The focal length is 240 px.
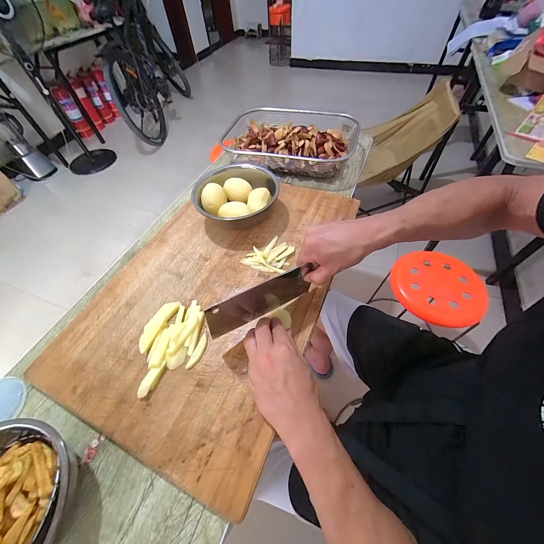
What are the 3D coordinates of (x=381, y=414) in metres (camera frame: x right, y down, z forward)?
(0.209, 0.273, 0.461)

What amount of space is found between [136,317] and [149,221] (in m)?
1.464

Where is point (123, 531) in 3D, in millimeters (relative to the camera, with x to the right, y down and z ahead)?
(-177, 310, 288)

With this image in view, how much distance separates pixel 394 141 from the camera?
4.617ft

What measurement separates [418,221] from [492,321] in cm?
112.8

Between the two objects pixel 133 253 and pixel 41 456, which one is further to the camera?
pixel 133 253

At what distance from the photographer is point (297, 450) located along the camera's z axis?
0.275 meters

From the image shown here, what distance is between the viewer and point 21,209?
6.283 ft

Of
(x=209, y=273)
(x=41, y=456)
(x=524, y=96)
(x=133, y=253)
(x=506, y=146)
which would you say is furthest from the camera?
(x=524, y=96)

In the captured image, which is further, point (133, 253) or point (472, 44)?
point (472, 44)

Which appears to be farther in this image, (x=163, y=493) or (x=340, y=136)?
(x=340, y=136)

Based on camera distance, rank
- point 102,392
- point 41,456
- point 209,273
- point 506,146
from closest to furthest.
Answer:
point 41,456, point 102,392, point 209,273, point 506,146

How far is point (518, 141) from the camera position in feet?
2.337

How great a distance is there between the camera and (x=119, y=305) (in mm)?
441

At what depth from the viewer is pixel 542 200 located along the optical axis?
0.936ft

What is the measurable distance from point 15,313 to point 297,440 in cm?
193.1

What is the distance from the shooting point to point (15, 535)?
0.245 m

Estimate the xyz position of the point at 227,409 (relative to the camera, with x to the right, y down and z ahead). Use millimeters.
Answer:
(-61, 190, 333)

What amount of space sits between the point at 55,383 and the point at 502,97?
5.085 feet

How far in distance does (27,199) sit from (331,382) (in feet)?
8.961

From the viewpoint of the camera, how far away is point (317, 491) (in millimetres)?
264

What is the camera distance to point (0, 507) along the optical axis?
248 mm

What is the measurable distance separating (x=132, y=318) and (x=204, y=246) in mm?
190
